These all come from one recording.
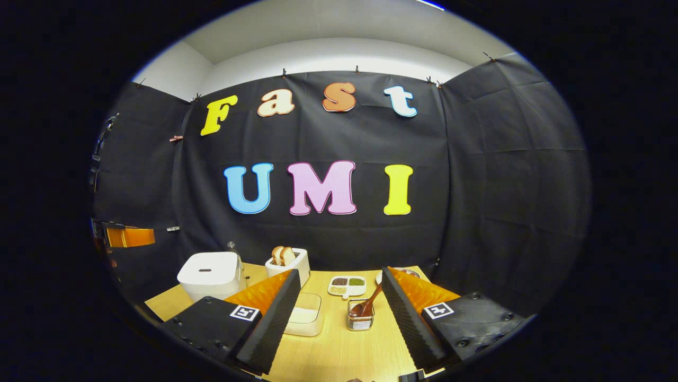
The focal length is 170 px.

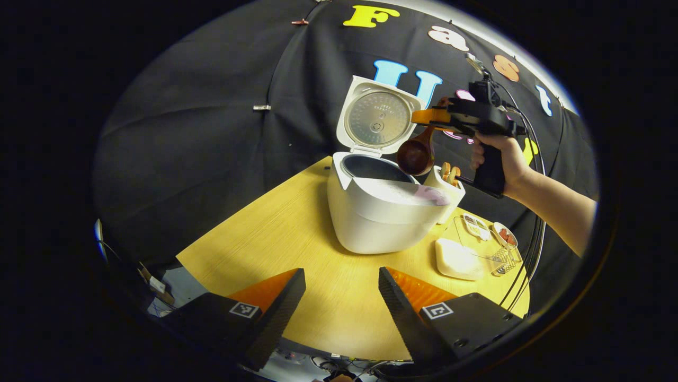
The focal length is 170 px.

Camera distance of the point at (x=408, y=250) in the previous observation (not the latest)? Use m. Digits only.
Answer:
0.940
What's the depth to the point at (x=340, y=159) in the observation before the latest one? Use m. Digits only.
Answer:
0.907
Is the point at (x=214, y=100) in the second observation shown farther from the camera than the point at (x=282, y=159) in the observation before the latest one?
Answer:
No
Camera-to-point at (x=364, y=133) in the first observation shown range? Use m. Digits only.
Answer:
0.915
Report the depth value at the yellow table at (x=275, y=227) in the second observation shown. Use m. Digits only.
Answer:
0.379
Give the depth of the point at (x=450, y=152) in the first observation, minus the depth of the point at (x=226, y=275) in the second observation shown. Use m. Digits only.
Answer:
0.724
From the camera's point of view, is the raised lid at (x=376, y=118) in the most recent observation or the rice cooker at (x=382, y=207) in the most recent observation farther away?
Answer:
raised lid
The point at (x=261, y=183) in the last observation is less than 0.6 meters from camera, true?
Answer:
No
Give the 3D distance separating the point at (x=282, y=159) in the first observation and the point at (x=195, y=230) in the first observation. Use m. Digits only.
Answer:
0.773
